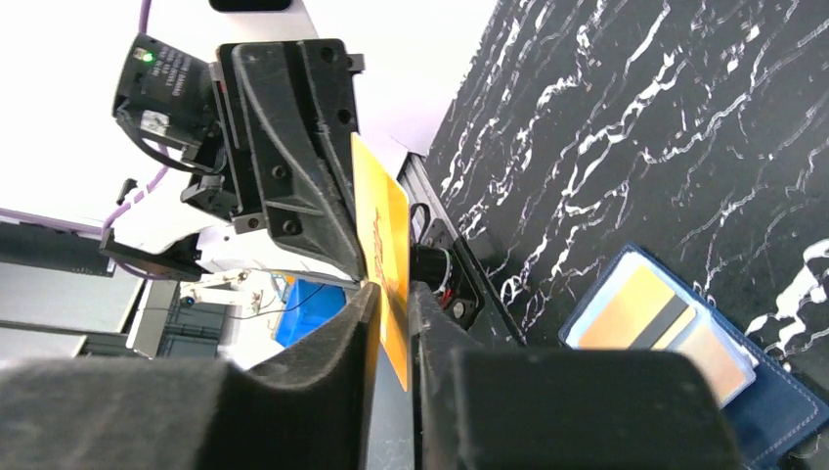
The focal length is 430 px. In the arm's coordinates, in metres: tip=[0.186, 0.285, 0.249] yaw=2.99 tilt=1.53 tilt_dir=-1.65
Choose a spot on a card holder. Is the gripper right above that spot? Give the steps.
Card holder: pixel (775, 411)
Going straight down, the gripper lands at: (740, 369)
Error right in the picture: about 0.000 m
Error up in the picture: about -0.020 m
Picture right, in the arm's axes = (cos(yaw), sin(yaw)) = (cos(2.99), sin(2.99)) = (-0.989, 0.151)
Picture up, in the arm's axes = (-sin(yaw), cos(yaw)) = (-0.151, -0.989)
Move = error right * picture right + error up * picture up = 0.000 * (-0.989, 0.151) + (-0.020) * (-0.151, -0.989) = (0.003, 0.020) m
Goal = tip + move = (0.186, 0.285) + (0.003, 0.020) = (0.189, 0.305) m
Distance to move = sqrt(0.003^2 + 0.020^2) = 0.02022 m
Lined up (within 0.02 m)? 0.02022 >= 0.02, so no
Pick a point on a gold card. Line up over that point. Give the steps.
Gold card: pixel (381, 200)
Going straight down, the gripper lands at: (740, 369)
Error right in the picture: about 0.025 m (as if seen from straight overhead; perspective puts the point's pixel left of the landing spot)
Error up in the picture: about 0.016 m
Picture right, in the arm's axes = (cos(yaw), sin(yaw)) = (cos(2.99), sin(2.99)) = (-0.989, 0.151)
Picture up, in the arm's axes = (-sin(yaw), cos(yaw)) = (-0.151, -0.989)
Move = error right * picture right + error up * picture up = 0.025 * (-0.989, 0.151) + 0.016 * (-0.151, -0.989) = (-0.027, -0.012) m
Goal = tip + move = (0.186, 0.285) + (-0.027, -0.012) = (0.159, 0.273) m
Distance to move = sqrt((-0.027)^2 + (-0.012)^2) = 0.030 m
Lined up already (within 0.02 m)? 0.030 >= 0.02, so no
